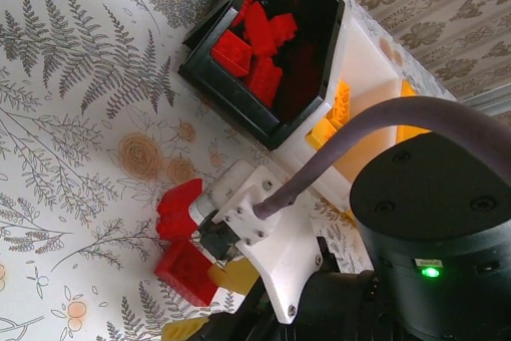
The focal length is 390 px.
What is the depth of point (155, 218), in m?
0.319
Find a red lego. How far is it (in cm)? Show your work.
Pixel: (183, 267)
Edges: (165, 253), (215, 292)
Size in the image = sqrt((215 - 165)^2 + (292 - 253)^2) = 63 px
Actual size ≈ 5.1 cm
Distance from the camera = focal length * actual size / size in the image = 390 * 5.1 / 63 = 31.6 cm
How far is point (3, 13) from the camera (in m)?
0.271
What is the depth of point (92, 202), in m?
0.288
